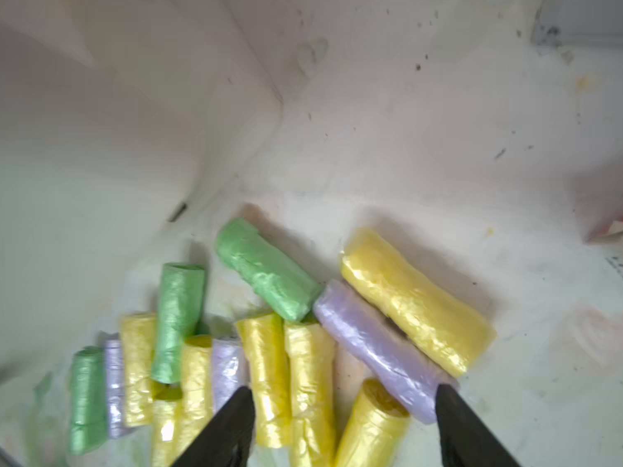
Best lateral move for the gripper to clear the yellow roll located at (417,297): left.
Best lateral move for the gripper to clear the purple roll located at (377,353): left.
